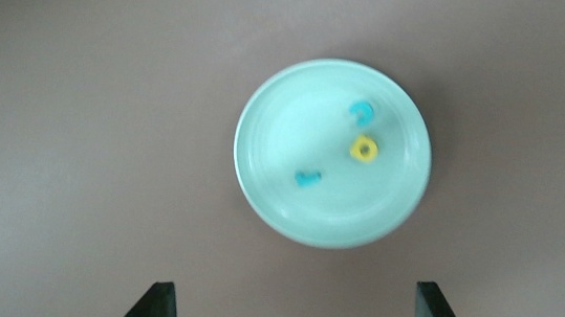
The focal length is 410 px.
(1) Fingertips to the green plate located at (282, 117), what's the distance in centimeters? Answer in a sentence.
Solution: The separation between the fingertips and the green plate located at (282, 117) measures 26.8 centimeters.
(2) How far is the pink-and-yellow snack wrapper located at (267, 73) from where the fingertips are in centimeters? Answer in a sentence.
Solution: I'd need a view that shows the pink-and-yellow snack wrapper, and this one doesn't.
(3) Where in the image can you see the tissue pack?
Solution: I don't see a tissue pack.
